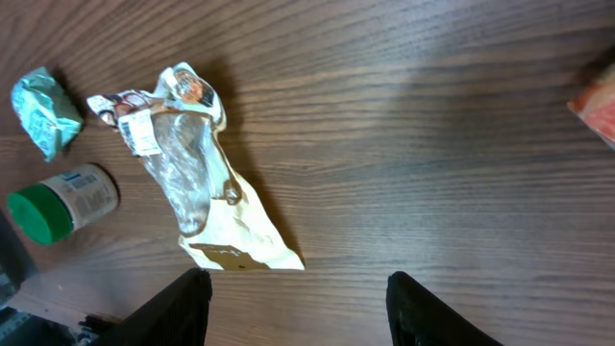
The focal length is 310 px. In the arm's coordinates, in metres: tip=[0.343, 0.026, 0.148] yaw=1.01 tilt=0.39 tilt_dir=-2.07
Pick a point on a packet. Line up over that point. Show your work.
Packet: pixel (169, 120)
Spot straight below the gripper: (387, 133)
Error right in the picture ≈ -0.176 m
Error up in the picture ≈ -0.003 m
Picture right, in the arm's axes = (cos(yaw), sin(yaw)) = (cos(1.01), sin(1.01)) = (0.532, 0.847)
Picture up, in the arm's axes = (-sin(yaw), cos(yaw)) = (-0.847, 0.532)
Move = error right × picture right + error up × picture up = -0.176 × (0.532, 0.847) + (-0.003) × (-0.847, 0.532) = (-0.091, -0.151) m
Goal = tip + move = (0.343, 0.026) + (-0.091, -0.151) = (0.252, -0.125) m
Length of the move = √((-0.091)² + (-0.151)²) = 0.176 m
Lined up already (within 0.02 m)? 0.176 ≥ 0.02, so no
